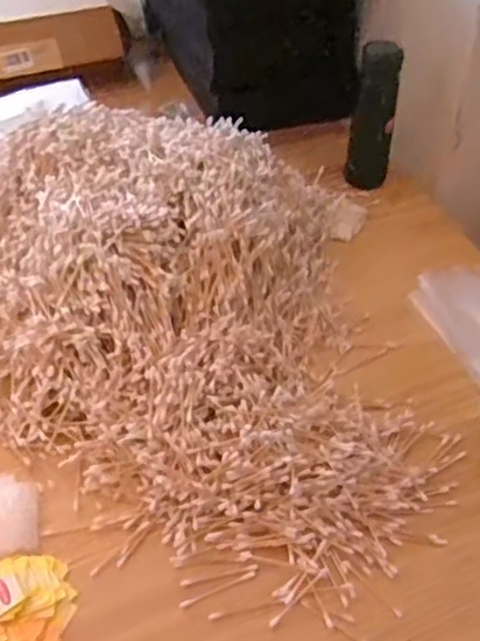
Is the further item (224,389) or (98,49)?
(98,49)

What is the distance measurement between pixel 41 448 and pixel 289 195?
42.7cm

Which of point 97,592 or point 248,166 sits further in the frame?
point 248,166

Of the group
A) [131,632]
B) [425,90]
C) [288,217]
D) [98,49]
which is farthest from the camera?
[98,49]

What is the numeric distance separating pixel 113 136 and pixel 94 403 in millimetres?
352

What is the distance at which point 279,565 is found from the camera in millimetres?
589

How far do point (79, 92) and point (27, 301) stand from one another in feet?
1.447

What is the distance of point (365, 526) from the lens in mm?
611

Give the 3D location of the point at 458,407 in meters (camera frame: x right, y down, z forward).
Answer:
(0.234, 0.094, 0.719)

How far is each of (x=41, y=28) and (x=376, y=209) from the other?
2.028 feet

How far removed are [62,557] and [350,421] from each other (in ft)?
0.981

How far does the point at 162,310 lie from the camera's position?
2.385 feet

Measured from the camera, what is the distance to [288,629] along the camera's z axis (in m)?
0.554

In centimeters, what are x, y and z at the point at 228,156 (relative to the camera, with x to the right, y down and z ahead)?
(-1.2, -18.7, 83.4)

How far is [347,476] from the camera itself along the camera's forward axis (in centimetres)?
63.6

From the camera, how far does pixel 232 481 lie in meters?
0.626

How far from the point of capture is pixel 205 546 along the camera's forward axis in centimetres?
61.2

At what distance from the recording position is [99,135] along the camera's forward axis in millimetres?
878

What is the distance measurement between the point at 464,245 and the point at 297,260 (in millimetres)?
209

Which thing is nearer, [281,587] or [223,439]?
[281,587]

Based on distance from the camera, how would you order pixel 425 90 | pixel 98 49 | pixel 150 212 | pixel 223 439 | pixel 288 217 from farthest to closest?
pixel 98 49 → pixel 425 90 → pixel 288 217 → pixel 150 212 → pixel 223 439

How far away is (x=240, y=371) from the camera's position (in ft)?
2.272

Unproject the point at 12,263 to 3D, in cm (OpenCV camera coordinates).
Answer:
(-25.7, -6.0, 80.7)
